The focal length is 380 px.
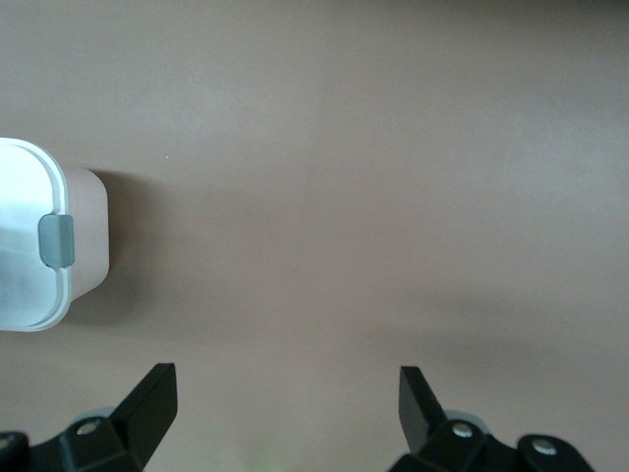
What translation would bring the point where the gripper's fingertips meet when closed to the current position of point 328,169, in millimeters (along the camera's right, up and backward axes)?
(29, 163, -418)

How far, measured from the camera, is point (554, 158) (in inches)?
22.08

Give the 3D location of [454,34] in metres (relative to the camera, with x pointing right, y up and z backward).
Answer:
(0.198, 0.292, -0.544)

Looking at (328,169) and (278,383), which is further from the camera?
(278,383)

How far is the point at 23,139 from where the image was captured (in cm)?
59.9

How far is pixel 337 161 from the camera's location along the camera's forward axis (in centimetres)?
57.9

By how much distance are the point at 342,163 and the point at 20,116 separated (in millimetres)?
514

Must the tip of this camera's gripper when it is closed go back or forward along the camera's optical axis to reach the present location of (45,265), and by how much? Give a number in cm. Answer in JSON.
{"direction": "forward", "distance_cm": 29.4}

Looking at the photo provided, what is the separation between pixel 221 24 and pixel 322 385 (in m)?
0.59

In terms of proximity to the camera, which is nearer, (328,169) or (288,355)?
(328,169)

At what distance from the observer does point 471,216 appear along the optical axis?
58.0cm

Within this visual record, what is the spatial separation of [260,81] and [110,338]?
49.2 centimetres

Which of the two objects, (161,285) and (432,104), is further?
(161,285)

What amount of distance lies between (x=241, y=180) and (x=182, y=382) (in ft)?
1.17

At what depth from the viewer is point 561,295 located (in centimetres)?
58.9

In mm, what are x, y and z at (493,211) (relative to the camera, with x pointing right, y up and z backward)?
(269, 39, -577)

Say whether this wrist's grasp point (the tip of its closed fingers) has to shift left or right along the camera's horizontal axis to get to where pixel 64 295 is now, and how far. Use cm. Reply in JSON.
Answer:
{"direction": "left", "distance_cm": 30.7}

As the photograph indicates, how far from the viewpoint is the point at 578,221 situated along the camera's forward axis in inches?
22.52

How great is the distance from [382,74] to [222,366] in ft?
1.74

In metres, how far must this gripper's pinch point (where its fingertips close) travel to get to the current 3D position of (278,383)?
0.51

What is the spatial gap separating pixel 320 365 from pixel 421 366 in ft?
0.54

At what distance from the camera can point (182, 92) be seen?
22.71 inches

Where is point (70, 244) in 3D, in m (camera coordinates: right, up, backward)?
(-0.304, -0.008, -0.464)

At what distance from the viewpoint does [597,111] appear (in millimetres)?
548

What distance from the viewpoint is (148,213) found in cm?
60.7
